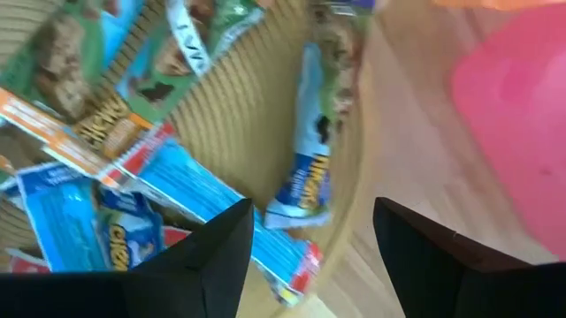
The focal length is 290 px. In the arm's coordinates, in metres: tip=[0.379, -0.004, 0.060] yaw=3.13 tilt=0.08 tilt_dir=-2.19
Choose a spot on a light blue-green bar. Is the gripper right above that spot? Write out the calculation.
Light blue-green bar: pixel (302, 189)
Going straight down, the gripper lands at: (303, 169)
Gap right in the image ≈ 0.000 m
Gap up in the image ≈ -0.011 m
Image right, in the arm's axes = (cos(yaw), sin(yaw)) = (cos(3.13), sin(3.13)) = (-1.000, 0.012)
Image up, in the arm's axes = (-sin(yaw), cos(yaw)) = (-0.012, -1.000)
Move = gap right * image right + gap up * image up = 0.000 * (-1.000, 0.012) + (-0.011) * (-0.012, -1.000) = (0.000, 0.011) m
New position = tip + move = (0.379, -0.004) + (0.000, 0.011) = (0.379, 0.007) m
Length of the move = sqrt(0.000^2 + 0.011^2) = 0.011 m
Lined up (within 0.02 m)? 0.011 < 0.02, so yes
